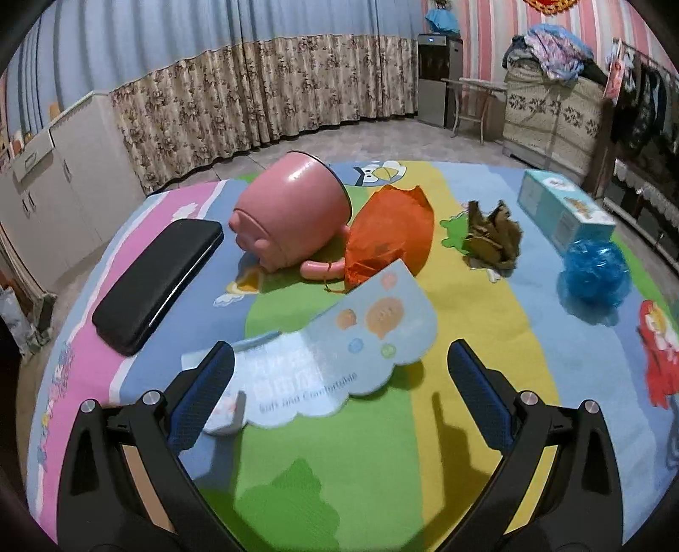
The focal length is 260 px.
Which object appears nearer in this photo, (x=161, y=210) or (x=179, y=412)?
(x=179, y=412)

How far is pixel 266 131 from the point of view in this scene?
1918mm

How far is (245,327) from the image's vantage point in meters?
0.161

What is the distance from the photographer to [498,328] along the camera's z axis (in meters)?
0.145

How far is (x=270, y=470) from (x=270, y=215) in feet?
0.488

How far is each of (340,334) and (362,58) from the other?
104.94 inches

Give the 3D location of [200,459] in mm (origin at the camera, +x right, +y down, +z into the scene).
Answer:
(-75, 103, 99)

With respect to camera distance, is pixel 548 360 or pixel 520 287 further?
pixel 520 287

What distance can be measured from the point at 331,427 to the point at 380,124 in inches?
106.08

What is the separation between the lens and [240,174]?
5.323 ft

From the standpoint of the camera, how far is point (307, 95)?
191.1 cm

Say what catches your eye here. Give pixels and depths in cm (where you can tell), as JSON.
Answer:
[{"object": "pale-blue printed wrapper", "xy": [339, 352], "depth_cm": 13.3}, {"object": "scrunched brown paper scrap", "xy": [492, 235], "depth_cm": 17.6}, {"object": "tipped-over pink enamel mug", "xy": [293, 216], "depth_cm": 16.7}, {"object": "striped cartoon-print mat", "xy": [330, 458], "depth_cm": 10.3}, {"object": "crinkled blue plastic bag", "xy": [593, 271]}, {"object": "flat rectangular case", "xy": [158, 285], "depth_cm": 18.0}]

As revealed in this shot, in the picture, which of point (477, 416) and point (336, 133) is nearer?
point (477, 416)

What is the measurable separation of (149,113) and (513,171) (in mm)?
2128

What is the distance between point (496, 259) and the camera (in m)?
0.177

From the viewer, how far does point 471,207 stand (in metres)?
0.187

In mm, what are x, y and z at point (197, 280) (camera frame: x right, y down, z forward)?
(-121, 9, 200)

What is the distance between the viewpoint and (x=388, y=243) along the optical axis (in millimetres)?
180
